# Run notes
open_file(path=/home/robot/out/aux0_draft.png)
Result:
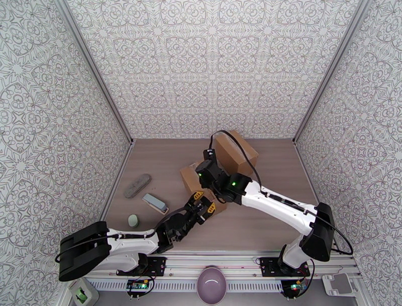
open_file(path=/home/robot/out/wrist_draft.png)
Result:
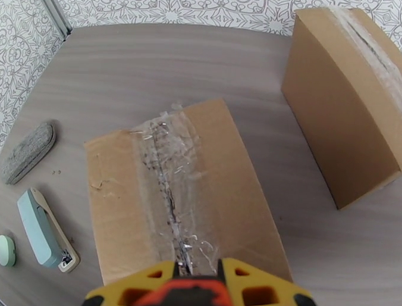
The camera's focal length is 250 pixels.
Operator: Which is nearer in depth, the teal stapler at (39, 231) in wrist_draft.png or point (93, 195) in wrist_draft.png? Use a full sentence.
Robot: Comparing the teal stapler at (39, 231) in wrist_draft.png with point (93, 195) in wrist_draft.png, the nearer to the camera is point (93, 195) in wrist_draft.png.
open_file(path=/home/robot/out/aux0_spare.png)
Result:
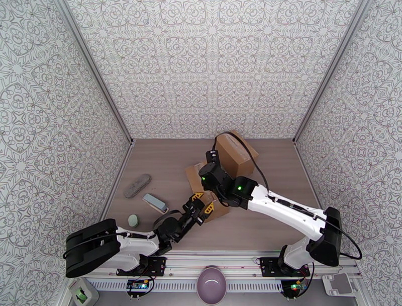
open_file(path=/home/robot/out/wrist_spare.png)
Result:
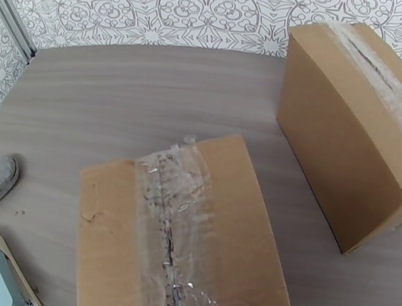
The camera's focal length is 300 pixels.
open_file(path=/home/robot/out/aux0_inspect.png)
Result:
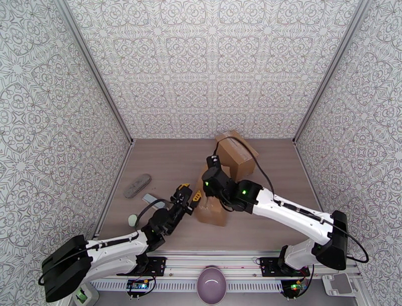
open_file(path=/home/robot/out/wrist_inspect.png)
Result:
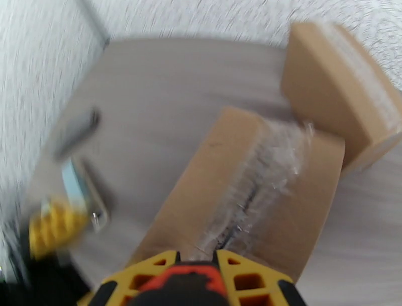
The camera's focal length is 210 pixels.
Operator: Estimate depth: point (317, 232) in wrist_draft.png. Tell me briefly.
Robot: The camera depth at point (317, 232) in wrist_draft.png is 30.3 cm.
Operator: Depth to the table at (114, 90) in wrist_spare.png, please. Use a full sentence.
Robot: The camera is separated from the table at (114, 90) in wrist_spare.png by 50.6 cm.
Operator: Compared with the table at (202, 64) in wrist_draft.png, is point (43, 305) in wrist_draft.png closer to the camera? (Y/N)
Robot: Y
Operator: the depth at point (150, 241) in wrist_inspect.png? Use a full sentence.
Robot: Point (150, 241) in wrist_inspect.png has a depth from the camera of 17.6 cm.
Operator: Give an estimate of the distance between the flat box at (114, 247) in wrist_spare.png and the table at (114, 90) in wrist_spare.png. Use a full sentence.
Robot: The segment joining the flat box at (114, 247) in wrist_spare.png and the table at (114, 90) in wrist_spare.png has a length of 37.4 cm.
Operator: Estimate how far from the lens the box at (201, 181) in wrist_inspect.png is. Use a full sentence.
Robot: The estimated depth of the box at (201, 181) in wrist_inspect.png from the camera is 18.7 cm.
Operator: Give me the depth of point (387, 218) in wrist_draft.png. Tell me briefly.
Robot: Point (387, 218) in wrist_draft.png sits 29.1 cm from the camera.
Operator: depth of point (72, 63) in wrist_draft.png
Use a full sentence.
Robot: The range from the camera to point (72, 63) in wrist_draft.png is 50.4 cm.
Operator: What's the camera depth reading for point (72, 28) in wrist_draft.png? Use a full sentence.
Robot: Looking through the camera, point (72, 28) in wrist_draft.png is about 60.6 cm away.
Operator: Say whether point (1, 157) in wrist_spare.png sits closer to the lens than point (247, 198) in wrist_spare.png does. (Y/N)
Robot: N
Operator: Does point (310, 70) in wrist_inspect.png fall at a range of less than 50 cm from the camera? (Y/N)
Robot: Y
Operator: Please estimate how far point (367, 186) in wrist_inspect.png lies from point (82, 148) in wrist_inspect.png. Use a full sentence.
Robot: The 3D distance between point (367, 186) in wrist_inspect.png and point (82, 148) in wrist_inspect.png comes to 60.9 cm.
